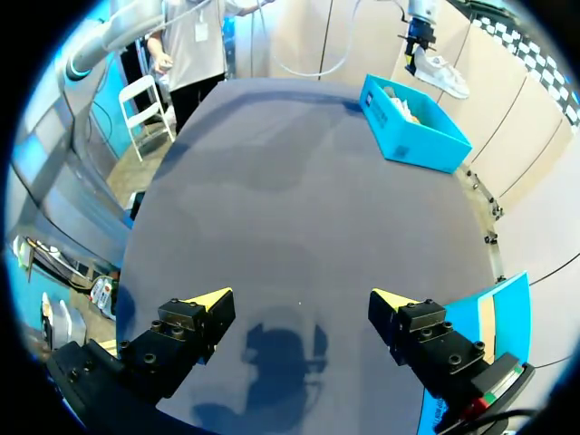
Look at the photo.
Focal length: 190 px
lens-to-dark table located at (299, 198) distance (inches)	15.5
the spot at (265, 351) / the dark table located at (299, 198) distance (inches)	11.6
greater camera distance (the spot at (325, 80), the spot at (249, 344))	spot at (325, 80)
